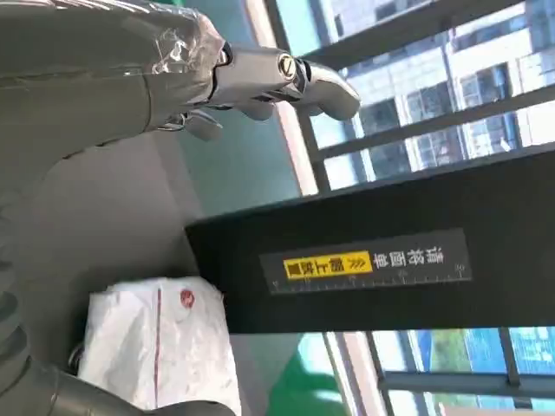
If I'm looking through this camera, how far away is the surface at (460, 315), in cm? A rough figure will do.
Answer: About 32 cm.
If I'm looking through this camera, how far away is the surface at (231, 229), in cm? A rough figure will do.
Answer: About 41 cm.
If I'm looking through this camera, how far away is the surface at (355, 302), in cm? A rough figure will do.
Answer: About 36 cm.
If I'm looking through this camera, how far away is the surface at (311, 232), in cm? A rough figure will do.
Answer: About 37 cm.
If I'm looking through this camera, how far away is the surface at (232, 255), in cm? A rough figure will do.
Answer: About 42 cm.
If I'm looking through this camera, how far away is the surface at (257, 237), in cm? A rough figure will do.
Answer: About 40 cm.
